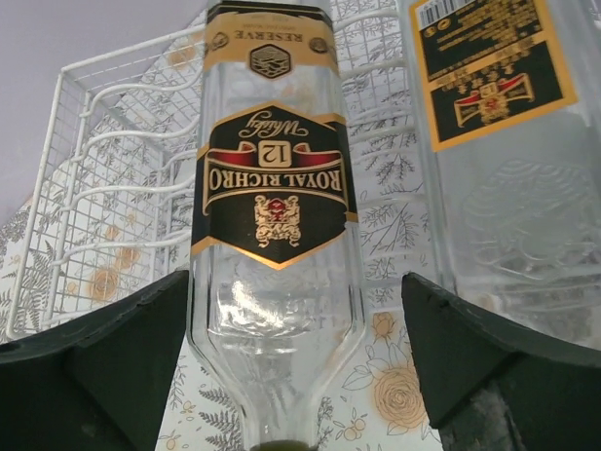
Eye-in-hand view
### Which object, the wine rack at column 103, row 177 or the wine bottle at column 274, row 187, has more distance to the camera?
the wine rack

### Please tell me the depth of the point at column 285, row 178 as seen from the camera.
approx. 14.5cm

### Tell me which of the point at column 64, row 35 and the point at column 230, row 220 sits nearer to the lens.
the point at column 230, row 220

### Estimate how far from the lens the point at column 327, row 213 is.
approx. 14.2cm

### Between the point at column 535, row 434 and the point at column 319, row 136, how much farther out is the latter?
approx. 8.8cm

### Estimate depth: the point at column 308, row 222.
approx. 14.0cm

### How far is it from the wine bottle at column 274, row 187 over to the wine rack at column 103, row 177?
approx. 38.2cm

